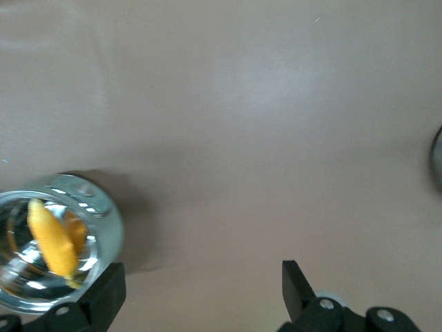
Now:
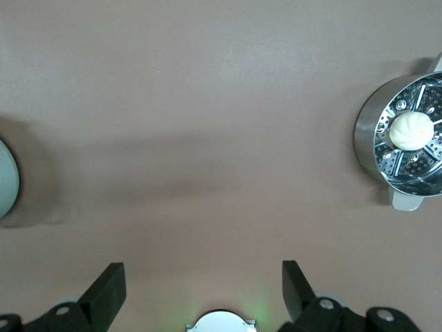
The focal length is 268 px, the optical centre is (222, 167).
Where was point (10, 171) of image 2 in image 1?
[119, 223]
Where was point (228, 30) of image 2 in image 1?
[316, 77]
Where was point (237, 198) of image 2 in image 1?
[327, 228]
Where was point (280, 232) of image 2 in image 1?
[367, 256]
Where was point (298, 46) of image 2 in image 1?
[378, 86]
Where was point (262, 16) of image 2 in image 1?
[345, 63]
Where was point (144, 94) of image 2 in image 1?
[240, 139]
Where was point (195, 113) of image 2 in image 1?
[287, 153]
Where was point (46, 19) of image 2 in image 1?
[151, 80]
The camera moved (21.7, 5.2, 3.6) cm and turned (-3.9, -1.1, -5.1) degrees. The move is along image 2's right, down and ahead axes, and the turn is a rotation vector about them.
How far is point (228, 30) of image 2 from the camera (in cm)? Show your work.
Same point in image 1: (316, 77)
Lens distortion: small
With the camera's turn undone = (316, 77) rotated by (3.9, 1.1, 5.1) degrees = (333, 65)
Shift in x = 333 - 228 = 105 px
Pixels from centre = 333 - 222 = 111 px
Depth = (focal length × move right - pixels from centre × move ahead) / shift = (268 × 21.7 - 111 × 3.6) / 105 = (5815.6 - 399.6) / 105 = 5416 / 105 = 51.6 cm
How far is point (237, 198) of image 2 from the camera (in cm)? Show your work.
Same point in image 1: (327, 228)
Lens distortion: small
With the camera's turn undone = (327, 228) rotated by (3.9, 1.1, 5.1) degrees = (326, 219)
Shift in x = 326 - 237 = 89 px
Pixels from centre = 326 - 222 = 104 px
Depth = (focal length × move right - pixels from centre × move ahead) / shift = (268 × 21.7 - 104 × 3.6) / 89 = (5815.6 - 374.4) / 89 = 5441.2 / 89 = 61.1 cm
